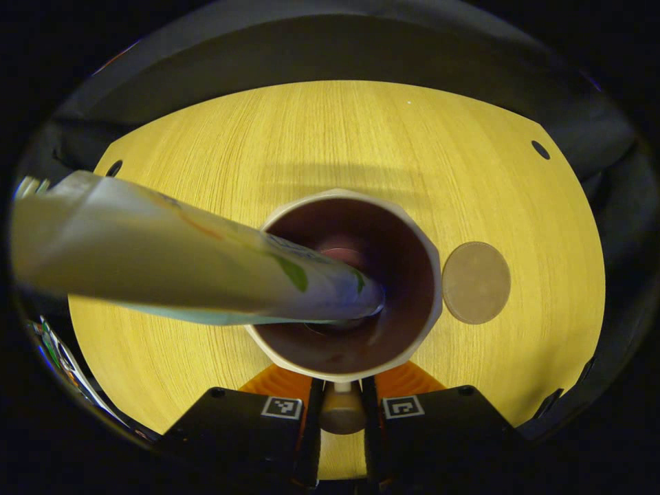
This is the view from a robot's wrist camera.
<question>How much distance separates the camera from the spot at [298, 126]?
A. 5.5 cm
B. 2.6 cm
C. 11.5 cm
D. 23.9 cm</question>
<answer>D</answer>
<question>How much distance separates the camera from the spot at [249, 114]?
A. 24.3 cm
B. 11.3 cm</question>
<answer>A</answer>
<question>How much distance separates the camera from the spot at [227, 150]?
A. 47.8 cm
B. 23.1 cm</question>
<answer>B</answer>
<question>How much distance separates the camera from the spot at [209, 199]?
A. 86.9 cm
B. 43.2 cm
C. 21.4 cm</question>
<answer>C</answer>
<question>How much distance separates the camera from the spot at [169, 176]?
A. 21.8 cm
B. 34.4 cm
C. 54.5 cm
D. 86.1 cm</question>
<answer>A</answer>
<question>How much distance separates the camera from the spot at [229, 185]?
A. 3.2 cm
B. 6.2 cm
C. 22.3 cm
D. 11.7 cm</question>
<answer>C</answer>
